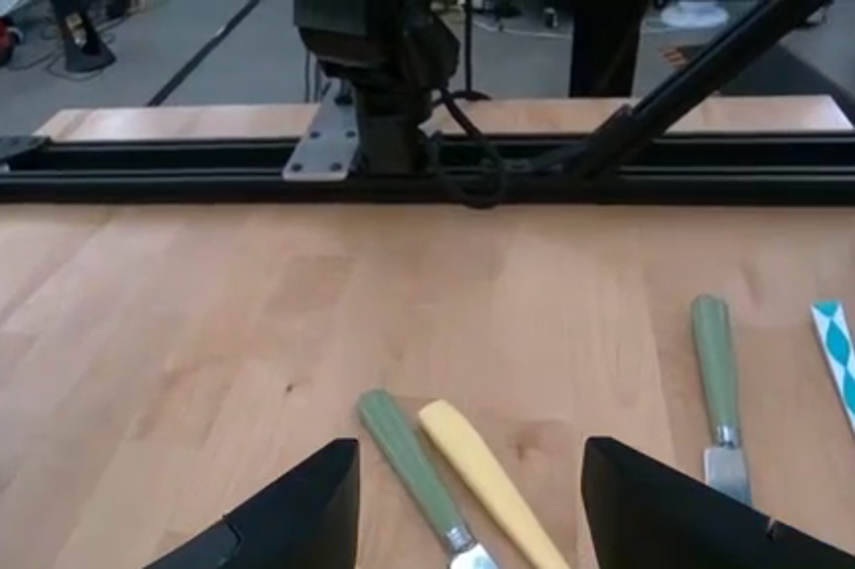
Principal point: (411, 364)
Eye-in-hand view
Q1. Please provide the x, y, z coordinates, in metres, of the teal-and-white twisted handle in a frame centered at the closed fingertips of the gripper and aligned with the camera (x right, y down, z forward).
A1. (0.226, -0.051, 0.253)

